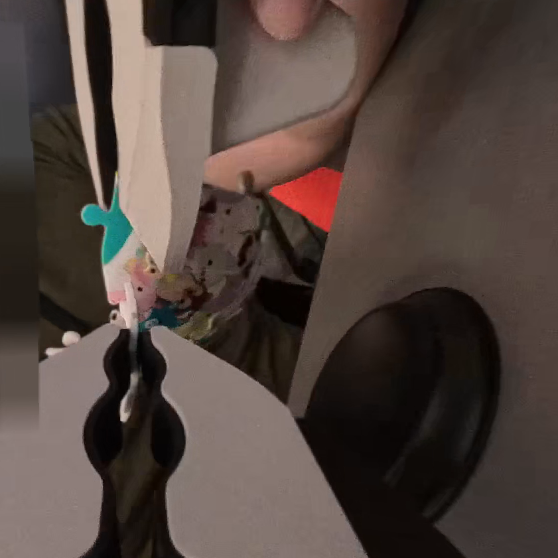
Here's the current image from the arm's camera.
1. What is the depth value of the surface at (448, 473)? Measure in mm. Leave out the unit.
151
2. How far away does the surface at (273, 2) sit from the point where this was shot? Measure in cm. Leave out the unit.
12.7
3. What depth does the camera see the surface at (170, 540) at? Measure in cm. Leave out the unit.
6.7
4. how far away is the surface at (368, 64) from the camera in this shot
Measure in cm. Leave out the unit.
33.7
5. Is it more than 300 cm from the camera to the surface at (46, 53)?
No
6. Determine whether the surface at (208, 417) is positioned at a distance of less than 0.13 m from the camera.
Yes
